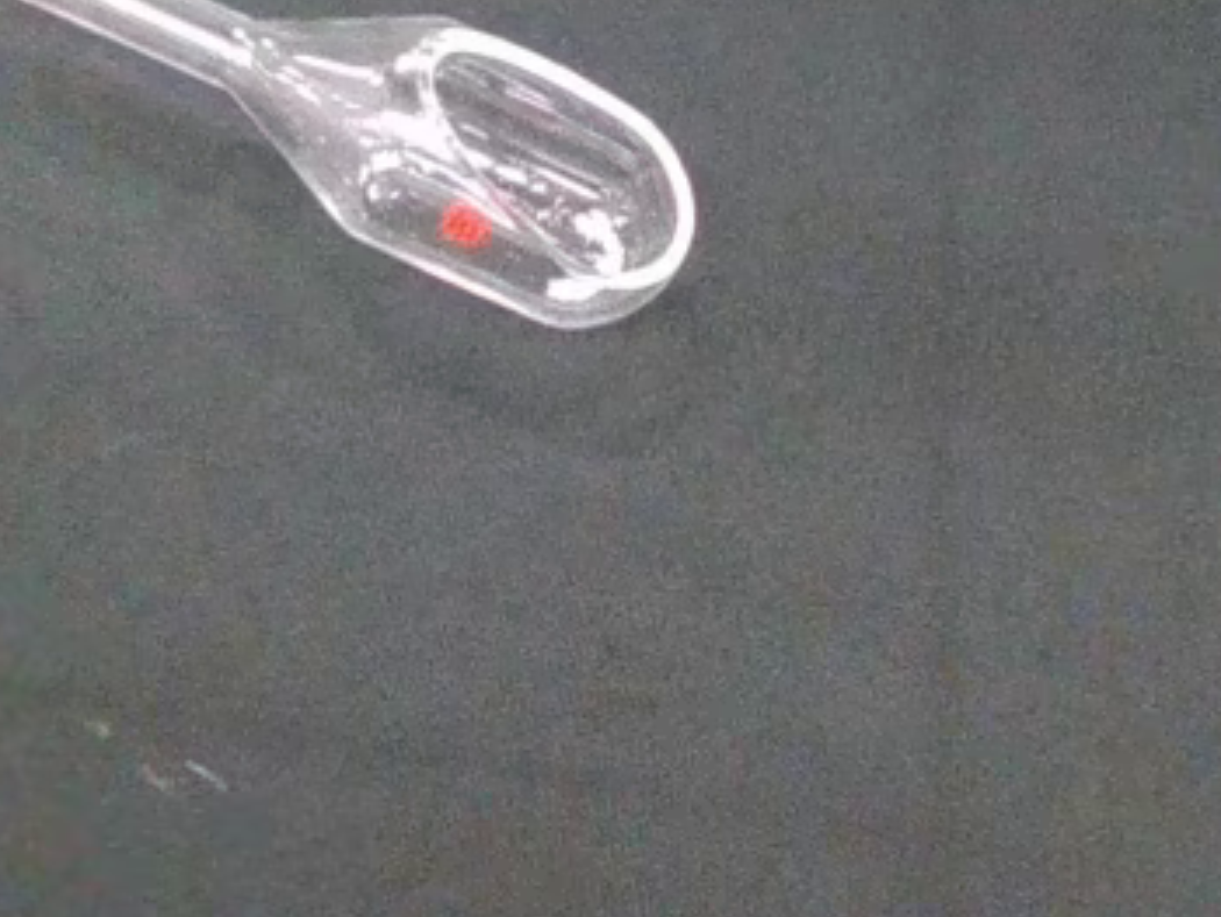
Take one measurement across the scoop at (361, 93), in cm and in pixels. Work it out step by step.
Physical span ≈ 3.0 cm
Opposite edges: (314, 195), (397, 18)
Span in the image = √((397 - 314)² + (195 - 18)²) = 195 px
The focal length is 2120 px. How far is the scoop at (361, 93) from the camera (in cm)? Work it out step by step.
Depth = focal length · physical span / span in the image = 2120 · 3.0 / 195 = 32.6 cm
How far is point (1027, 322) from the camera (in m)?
0.355
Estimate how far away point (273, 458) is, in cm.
30.1
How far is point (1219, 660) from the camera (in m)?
0.326
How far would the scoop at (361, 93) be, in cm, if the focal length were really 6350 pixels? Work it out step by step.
Depth = focal length · physical span / span in the image = 6350 · 3.0 / 195 = 97.7 cm
